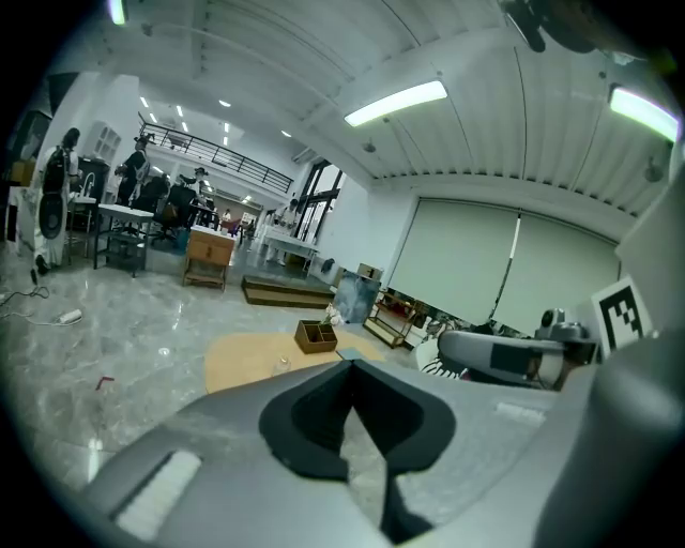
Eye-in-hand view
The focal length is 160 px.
Question: What's the range from the camera to the spot at <455, 194> (m)? No need to be exact. Just the number.
Answer: 2.0

Question: Please compute the straight-line distance between the spot at <356, 271> and the spot at <212, 377>. Use m. No need to be exact. Just the number.
Answer: 2.8

Question: How big is the depth gap between the spot at <356, 271> and the spot at <212, 377> (m)? No need to be exact. Just the number.
Answer: 2.7

Question: Is distance camera to the spot at <437, 286> smaller than 4.1 metres? Answer yes or no.
Answer: Yes.

Question: How far is the spot at <381, 140> from me, looking through this camera (m)? No need to be exact. Just the number.
Answer: 1.9

